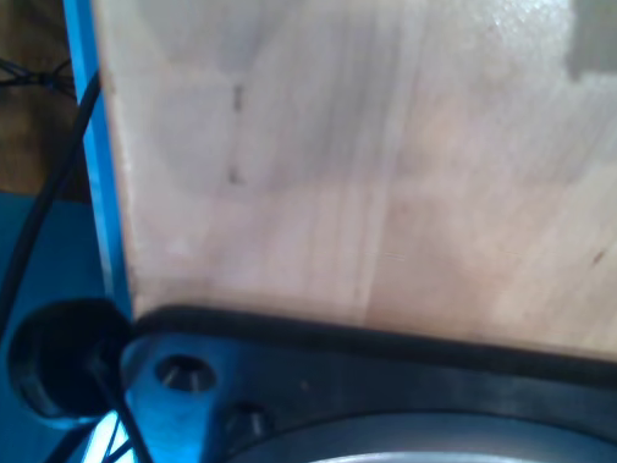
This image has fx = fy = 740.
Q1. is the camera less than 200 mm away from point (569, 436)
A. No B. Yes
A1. B.

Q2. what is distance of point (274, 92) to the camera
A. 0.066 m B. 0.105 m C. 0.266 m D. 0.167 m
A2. B.

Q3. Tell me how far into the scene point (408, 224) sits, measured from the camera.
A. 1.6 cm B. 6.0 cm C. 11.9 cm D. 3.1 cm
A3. C.

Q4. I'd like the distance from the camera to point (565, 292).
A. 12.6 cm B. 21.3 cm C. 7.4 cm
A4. A.

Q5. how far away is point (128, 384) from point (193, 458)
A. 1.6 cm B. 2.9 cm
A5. B.

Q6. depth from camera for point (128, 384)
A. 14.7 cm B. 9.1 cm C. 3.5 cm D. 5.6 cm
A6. A.

